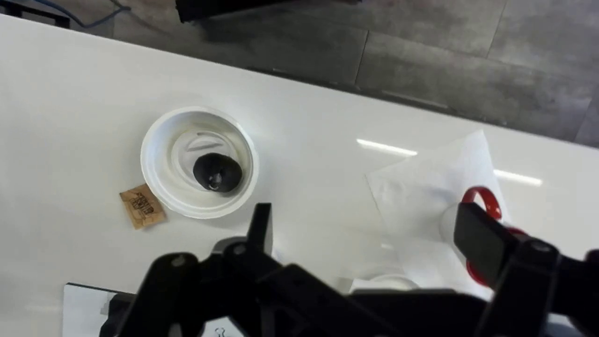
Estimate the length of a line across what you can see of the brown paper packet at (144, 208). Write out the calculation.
Physical size ≈ 6.1 cm
Edges: (135, 188), (151, 224)
Apparent size = √((151 − 135)² + (224 − 188)²) = 39 px
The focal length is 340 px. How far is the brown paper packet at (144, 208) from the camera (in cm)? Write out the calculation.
Distance from the camera = focal length × physical size / apparent size = 340 × 6.1 / 39 = 53.2 cm
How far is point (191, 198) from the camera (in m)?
0.48
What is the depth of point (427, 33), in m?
1.26
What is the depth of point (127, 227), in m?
0.54
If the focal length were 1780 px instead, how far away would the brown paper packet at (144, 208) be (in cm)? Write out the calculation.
Distance from the camera = focal length × physical size / apparent size = 1780 × 6.1 / 39 = 278.4 cm
